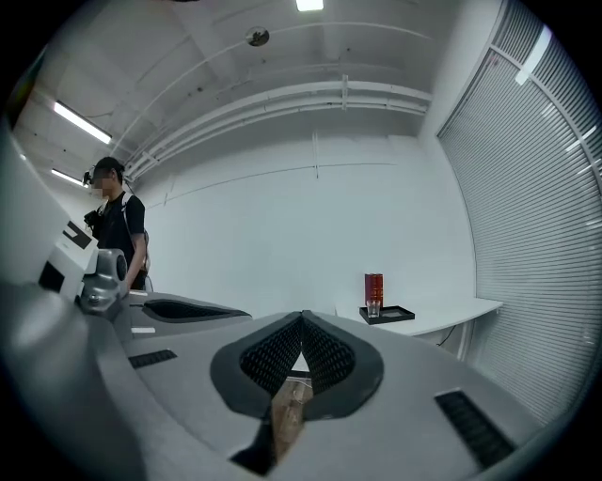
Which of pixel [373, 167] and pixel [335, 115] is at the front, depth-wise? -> pixel [373, 167]
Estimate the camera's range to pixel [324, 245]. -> 1.25 m
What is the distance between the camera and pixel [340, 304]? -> 1.14 m
